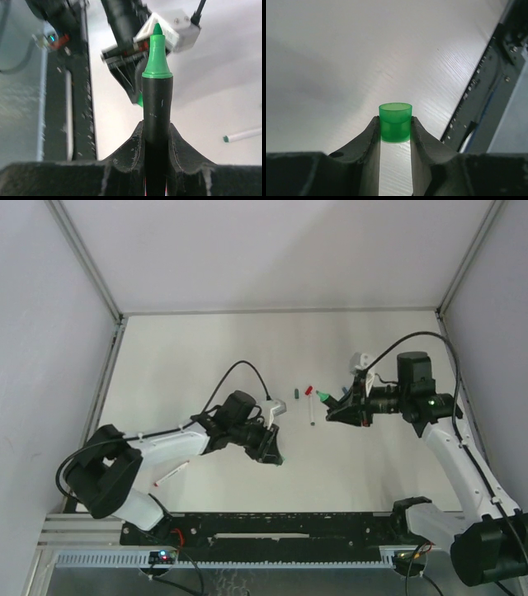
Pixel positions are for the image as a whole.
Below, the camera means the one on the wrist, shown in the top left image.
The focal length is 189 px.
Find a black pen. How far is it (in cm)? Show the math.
Location: (157, 109)
Opposite edges: (143, 112), (170, 112)
Apparent span = 170 − 143 = 27 px
Actual span ≈ 1.4 cm
Depth = focal length × actual span ÷ apparent span = 189 × 1.4 ÷ 27 = 9.8 cm
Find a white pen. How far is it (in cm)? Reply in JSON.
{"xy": [252, 132], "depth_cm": 34.0}
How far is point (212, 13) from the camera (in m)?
0.465
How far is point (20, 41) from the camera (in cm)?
55.9
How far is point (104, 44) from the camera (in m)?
0.493
